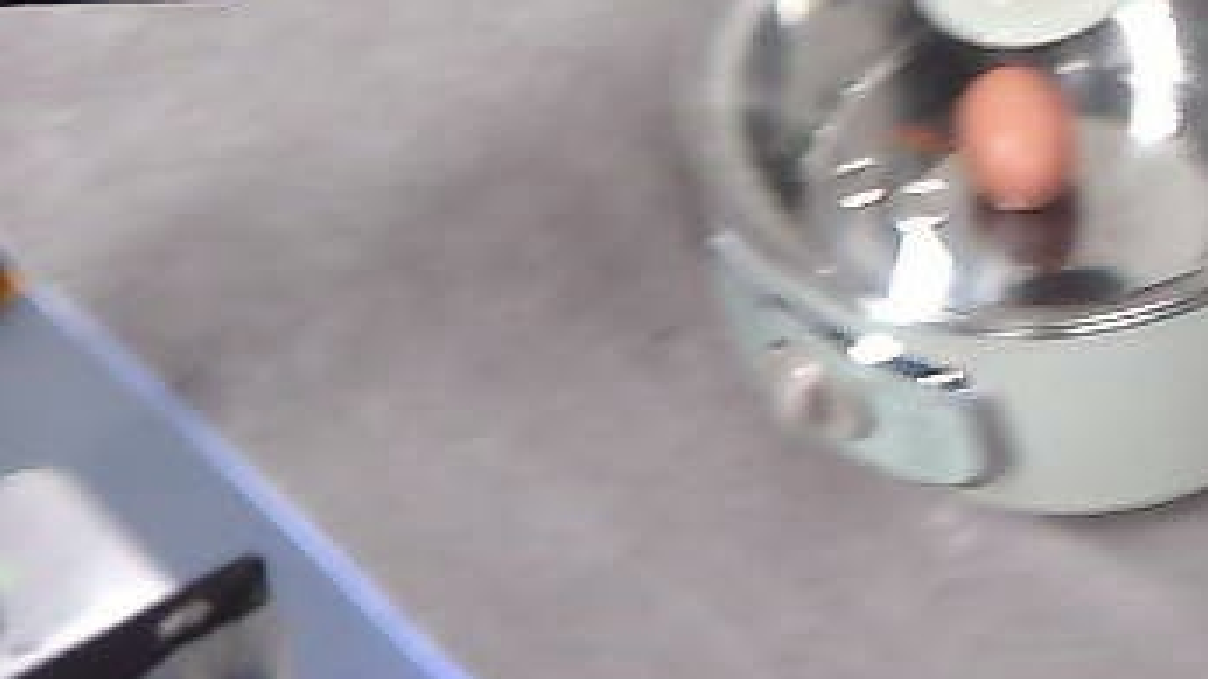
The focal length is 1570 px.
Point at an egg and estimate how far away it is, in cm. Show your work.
Position in the image: (1010, 120)
Edge pixels: (957, 136), (1076, 136)
Size in pixels = 1076 - 957 = 119 px
Real size ≈ 3.9 cm
Distance = focal length × real size / size in pixels = 1570 × 3.9 / 119 = 51.5 cm
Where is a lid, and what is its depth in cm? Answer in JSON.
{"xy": [1181, 19], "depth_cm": 57.2}
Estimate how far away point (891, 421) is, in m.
0.497
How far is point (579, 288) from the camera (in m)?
0.655
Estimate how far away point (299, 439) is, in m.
0.639
